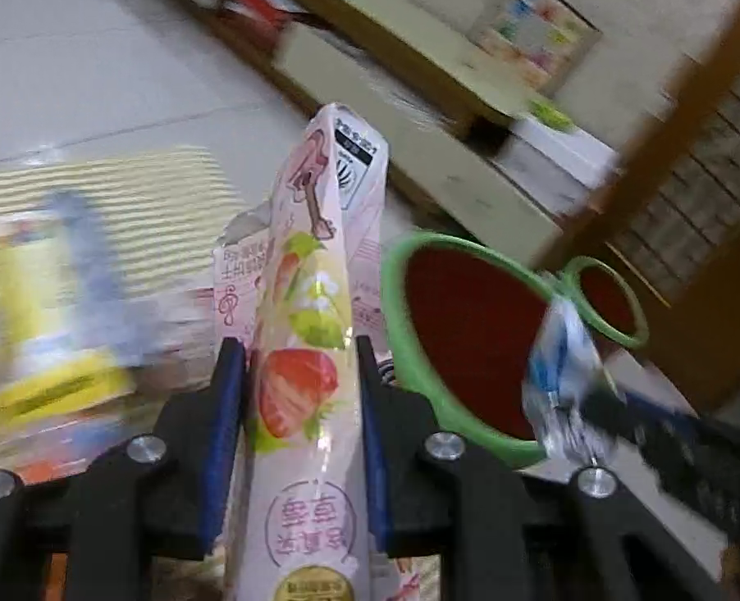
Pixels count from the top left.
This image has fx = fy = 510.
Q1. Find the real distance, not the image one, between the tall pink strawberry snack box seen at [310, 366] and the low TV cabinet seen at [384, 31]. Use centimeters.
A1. 124.8

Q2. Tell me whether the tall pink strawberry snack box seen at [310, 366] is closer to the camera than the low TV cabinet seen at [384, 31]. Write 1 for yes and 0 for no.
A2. 1

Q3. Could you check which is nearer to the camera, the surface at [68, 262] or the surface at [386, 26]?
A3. surface at [68, 262]

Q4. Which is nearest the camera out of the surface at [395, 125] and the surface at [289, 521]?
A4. surface at [289, 521]

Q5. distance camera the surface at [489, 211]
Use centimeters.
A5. 120.2

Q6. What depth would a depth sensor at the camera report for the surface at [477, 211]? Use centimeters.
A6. 122.3

